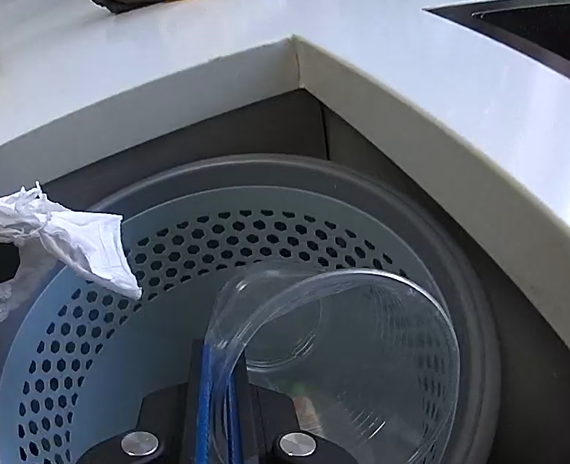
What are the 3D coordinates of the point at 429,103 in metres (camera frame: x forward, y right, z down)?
(0.175, 0.062, -0.054)

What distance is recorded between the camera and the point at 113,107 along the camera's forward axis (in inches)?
9.34

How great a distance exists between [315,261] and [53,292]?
6.98 inches

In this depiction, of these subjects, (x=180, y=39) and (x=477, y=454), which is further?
(x=180, y=39)

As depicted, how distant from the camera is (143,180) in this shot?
0.915ft

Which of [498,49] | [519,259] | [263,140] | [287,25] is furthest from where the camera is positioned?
[263,140]

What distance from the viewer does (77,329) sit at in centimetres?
27.7

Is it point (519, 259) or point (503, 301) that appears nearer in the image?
point (519, 259)

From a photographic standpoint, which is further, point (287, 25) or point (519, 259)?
point (287, 25)

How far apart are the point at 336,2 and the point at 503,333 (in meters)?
0.251

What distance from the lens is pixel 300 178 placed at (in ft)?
0.875

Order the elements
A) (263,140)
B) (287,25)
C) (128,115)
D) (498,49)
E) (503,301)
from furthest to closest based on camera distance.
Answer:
(263,140) > (287,25) > (128,115) > (498,49) > (503,301)

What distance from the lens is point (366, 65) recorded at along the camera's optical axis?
208 mm

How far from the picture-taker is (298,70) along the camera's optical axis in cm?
27.1

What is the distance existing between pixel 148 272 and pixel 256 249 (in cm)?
8.0

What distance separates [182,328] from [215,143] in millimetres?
158

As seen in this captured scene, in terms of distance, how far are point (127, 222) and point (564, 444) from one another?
279mm

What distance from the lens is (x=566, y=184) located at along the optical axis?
13.0 cm

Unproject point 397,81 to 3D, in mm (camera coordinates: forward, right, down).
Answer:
(193, 53, -68)

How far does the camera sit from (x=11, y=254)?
163mm

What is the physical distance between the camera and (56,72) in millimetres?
293

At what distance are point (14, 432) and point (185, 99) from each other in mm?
220

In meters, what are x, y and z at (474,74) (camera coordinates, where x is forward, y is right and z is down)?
(0.192, 0.093, -0.075)
